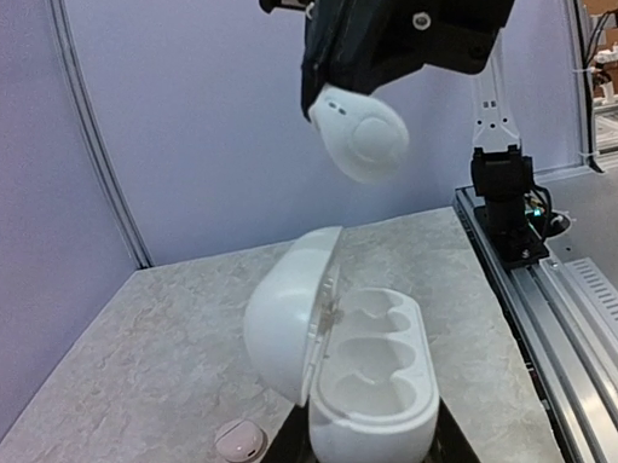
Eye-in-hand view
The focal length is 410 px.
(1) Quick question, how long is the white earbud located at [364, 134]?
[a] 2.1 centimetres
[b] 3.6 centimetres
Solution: [a]
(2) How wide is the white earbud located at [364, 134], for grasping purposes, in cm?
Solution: 1.4 centimetres.
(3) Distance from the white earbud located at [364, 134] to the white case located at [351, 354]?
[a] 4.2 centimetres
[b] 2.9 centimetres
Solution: [a]
